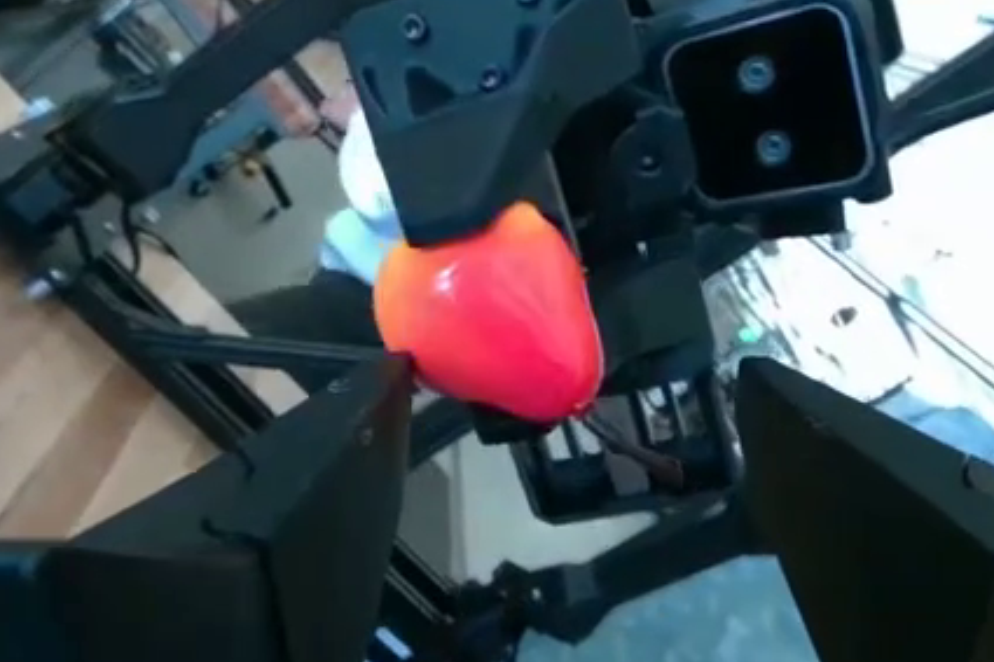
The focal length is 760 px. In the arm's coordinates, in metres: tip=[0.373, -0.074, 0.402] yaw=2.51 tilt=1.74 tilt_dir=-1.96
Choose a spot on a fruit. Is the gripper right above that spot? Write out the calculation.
Fruit: pixel (492, 314)
Where the gripper would land: (570, 396)
Offset right in the picture: about -0.017 m
Offset up in the picture: about -0.004 m
Picture right, in the arm's axes = (cos(yaw), sin(yaw)) = (cos(2.51), sin(2.51)) = (-0.807, 0.590)
Picture up, in the arm's axes = (-sin(yaw), cos(yaw)) = (-0.590, -0.807)
Move = offset right * picture right + offset up * picture up = -0.017 * (-0.807, 0.590) + (-0.004) * (-0.590, -0.807) = (0.016, -0.007) m
Target = tip + move = (0.373, -0.074) + (0.016, -0.007) = (0.389, -0.081) m
Distance to move = sqrt(0.016^2 + (-0.007)^2) = 0.017 m
Lined up (within 0.02 m)? 0.017 < 0.02, so yes
